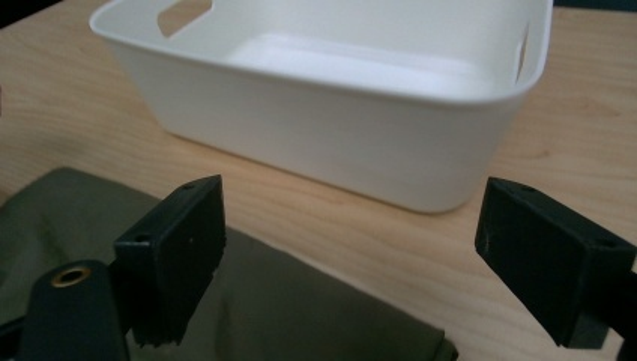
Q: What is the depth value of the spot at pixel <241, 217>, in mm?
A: about 218 millimetres
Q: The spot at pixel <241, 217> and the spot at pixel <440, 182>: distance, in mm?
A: about 127 millimetres
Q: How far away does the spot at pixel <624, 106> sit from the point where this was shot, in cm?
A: about 25.5 centimetres
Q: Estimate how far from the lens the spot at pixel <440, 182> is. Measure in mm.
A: about 180 millimetres
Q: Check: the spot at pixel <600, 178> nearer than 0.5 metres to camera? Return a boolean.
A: true
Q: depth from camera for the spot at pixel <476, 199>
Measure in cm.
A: about 21.1 centimetres
